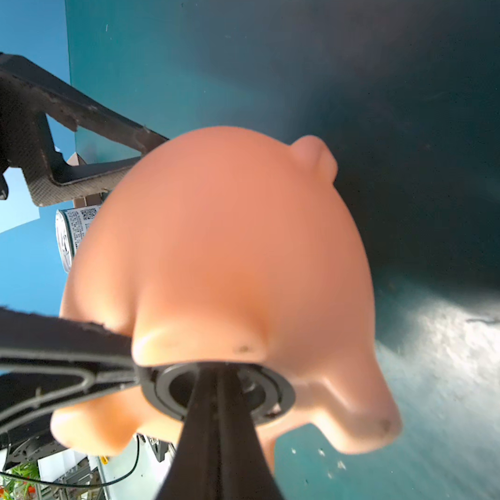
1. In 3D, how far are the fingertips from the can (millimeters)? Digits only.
300
